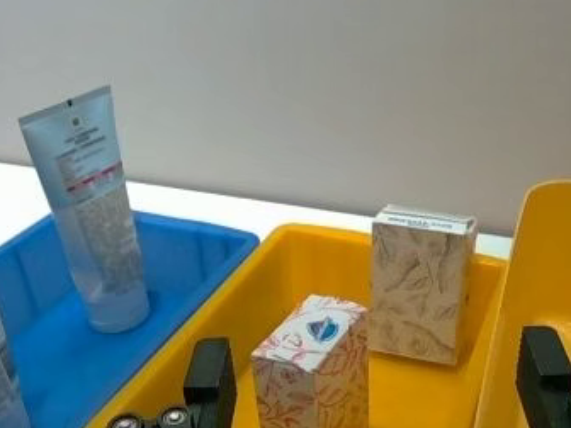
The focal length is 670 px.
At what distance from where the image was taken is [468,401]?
33.1 cm

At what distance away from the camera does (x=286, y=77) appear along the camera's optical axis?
64.8 centimetres

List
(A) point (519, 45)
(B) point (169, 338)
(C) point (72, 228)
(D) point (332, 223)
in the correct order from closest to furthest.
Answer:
(B) point (169, 338) < (C) point (72, 228) < (A) point (519, 45) < (D) point (332, 223)

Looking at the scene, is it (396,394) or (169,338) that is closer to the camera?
(169,338)

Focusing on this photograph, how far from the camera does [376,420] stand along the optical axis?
41.4 centimetres

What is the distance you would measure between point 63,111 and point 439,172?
337 mm

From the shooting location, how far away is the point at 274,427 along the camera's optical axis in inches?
13.43

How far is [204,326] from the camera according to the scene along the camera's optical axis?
16.23 inches

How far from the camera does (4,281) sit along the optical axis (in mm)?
504

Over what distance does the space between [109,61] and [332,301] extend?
458 millimetres

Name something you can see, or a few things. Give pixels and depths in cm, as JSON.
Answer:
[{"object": "white-topped carton", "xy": [310, 401], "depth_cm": 32.1}]

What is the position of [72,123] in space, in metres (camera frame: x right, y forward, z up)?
(-0.138, 0.459, 0.058)

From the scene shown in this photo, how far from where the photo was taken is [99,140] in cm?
47.7

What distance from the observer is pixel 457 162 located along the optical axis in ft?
2.021

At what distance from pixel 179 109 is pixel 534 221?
400 millimetres

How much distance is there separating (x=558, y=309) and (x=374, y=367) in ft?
0.493

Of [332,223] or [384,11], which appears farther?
[332,223]

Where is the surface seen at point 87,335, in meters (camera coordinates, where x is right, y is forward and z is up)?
(-0.150, 0.516, -0.093)
